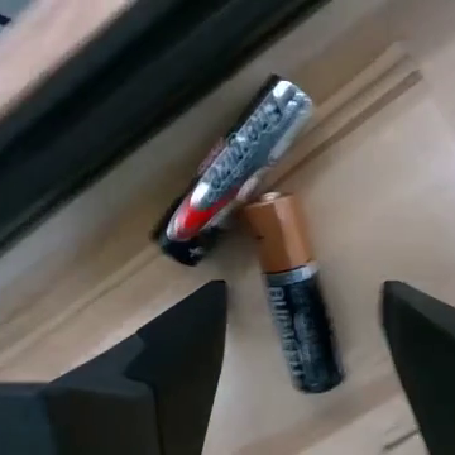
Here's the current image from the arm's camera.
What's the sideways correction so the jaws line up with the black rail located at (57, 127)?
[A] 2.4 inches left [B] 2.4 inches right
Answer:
[A]
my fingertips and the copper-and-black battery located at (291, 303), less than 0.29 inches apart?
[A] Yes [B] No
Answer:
[B]
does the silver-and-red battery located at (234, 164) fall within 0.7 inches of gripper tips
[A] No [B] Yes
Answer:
[A]
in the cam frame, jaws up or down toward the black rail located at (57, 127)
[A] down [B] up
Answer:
[B]
